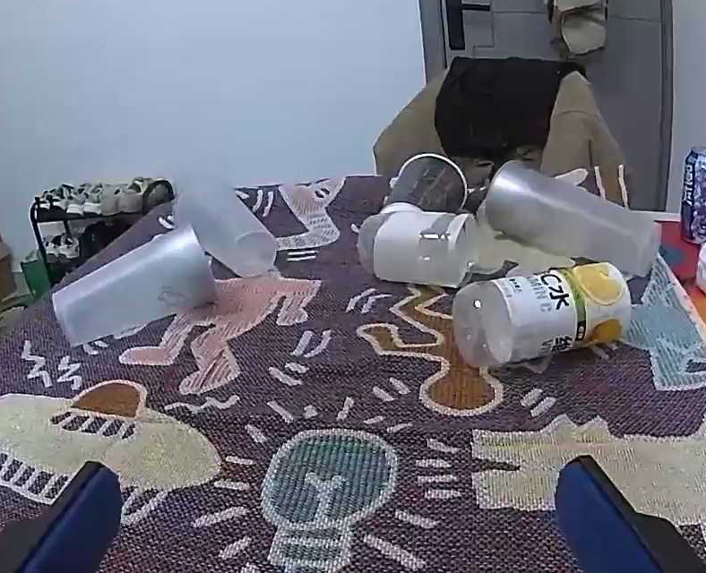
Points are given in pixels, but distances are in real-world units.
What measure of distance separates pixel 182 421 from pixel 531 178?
43.8cm

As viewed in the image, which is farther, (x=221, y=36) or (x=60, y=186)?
(x=60, y=186)

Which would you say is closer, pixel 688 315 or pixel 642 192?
pixel 688 315

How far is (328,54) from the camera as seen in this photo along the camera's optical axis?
1854mm

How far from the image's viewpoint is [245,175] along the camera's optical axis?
210.8cm

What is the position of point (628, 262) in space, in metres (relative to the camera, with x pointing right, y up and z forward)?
(0.284, 0.026, 0.517)

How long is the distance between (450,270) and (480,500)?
10.09 inches

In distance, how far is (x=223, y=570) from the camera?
26.2 cm

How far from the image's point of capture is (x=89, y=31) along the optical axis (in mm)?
1902

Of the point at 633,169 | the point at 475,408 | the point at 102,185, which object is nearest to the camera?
the point at 475,408

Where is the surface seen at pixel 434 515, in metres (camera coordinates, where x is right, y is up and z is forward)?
(0.047, -0.127, 0.287)

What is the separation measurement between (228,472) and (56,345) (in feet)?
0.88

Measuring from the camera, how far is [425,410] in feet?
1.22

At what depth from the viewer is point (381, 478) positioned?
31.7cm

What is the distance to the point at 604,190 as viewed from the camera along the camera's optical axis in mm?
649

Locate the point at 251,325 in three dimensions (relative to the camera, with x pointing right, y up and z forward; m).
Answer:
(-0.093, -0.036, 0.499)

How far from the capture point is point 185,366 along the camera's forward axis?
440 mm

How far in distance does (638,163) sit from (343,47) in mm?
1156

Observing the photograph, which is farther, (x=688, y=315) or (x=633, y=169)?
(x=633, y=169)

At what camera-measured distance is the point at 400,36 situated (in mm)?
1788

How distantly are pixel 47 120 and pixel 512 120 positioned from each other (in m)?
2.01

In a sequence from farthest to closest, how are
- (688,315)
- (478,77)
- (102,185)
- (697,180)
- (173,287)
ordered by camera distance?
(102,185), (478,77), (697,180), (173,287), (688,315)

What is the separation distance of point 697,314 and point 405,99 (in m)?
1.61
